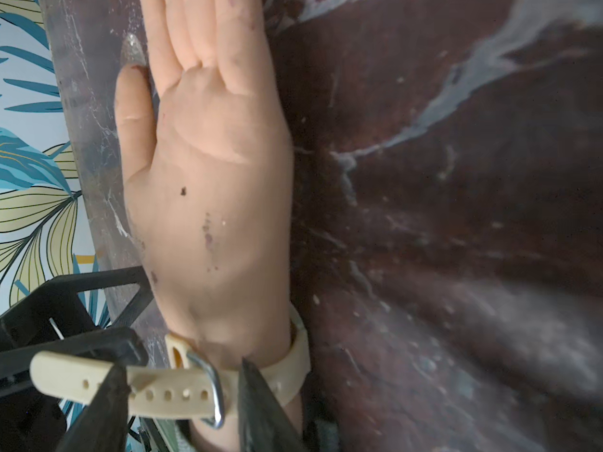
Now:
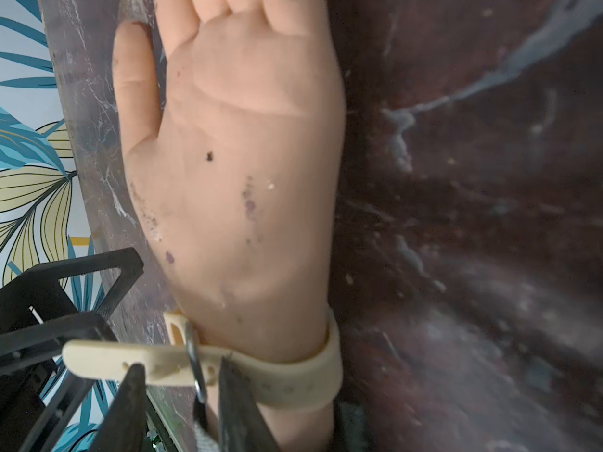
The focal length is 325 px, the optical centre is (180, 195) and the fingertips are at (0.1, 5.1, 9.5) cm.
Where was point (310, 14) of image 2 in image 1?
[253, 77]
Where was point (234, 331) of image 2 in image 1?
[209, 347]
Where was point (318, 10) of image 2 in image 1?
[263, 73]
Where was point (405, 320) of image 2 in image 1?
[362, 338]
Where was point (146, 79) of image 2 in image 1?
[142, 116]
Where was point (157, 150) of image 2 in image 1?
[148, 181]
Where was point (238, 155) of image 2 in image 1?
[201, 193]
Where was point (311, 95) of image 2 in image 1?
[254, 146]
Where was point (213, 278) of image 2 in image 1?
[184, 299]
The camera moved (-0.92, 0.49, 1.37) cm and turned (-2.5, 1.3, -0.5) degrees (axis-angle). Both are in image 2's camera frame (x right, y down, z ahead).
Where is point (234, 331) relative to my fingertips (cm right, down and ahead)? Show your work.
In image 1: (209, 347)
Lens distortion: small
With the camera's turn undone = (209, 347) rotated by (2.5, -1.3, 0.5) degrees = (200, 330)
Shift in x = 200 − 234 = -34 px
Pixels from centre = 200 − 180 = 20 px
Depth = (focal length × move right − pixels from centre × move ahead) / shift = (325 × (-0.92) − 20 × 1.37) / (-34) = (-299 − 27.4) / (-34) = -326.4 / (-34) = 9.6 cm
Right of the camera ≈ 1.6 cm
Down from the camera ≈ 3.7 cm
Offset = (right, down, depth) − fingertips = (1.6, 3.7, 9.6) − (0.1, 5.1, 9.5) = (1.5, -1.4, 0.1) cm
Between the fingers? maybe
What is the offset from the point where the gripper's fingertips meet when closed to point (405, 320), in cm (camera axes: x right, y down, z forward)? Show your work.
In image 1: (362, 338)
Lens distortion: small
With the camera's turn undone = (362, 338) rotated by (2.5, -1.3, 0.5) degrees = (348, 321)
Shift in x = 348 − 405 = -57 px
Pixels from centre = 348 − 180 = 168 px
Depth = (focal length × move right − pixels from centre × move ahead) / shift = (325 × (-0.92) − 168 × 1.37) / (-57) = (-299 − 230.16) / (-57) = -529.16 / (-57) = 9.3 cm
Right of the camera ≈ 6.5 cm
Down from the camera ≈ 3.4 cm
Offset = (right, down, depth) − fingertips = (6.5, 3.4, 9.3) − (0.1, 5.1, 9.5) = (6.4, -1.7, -0.2) cm
Between the fingers? no
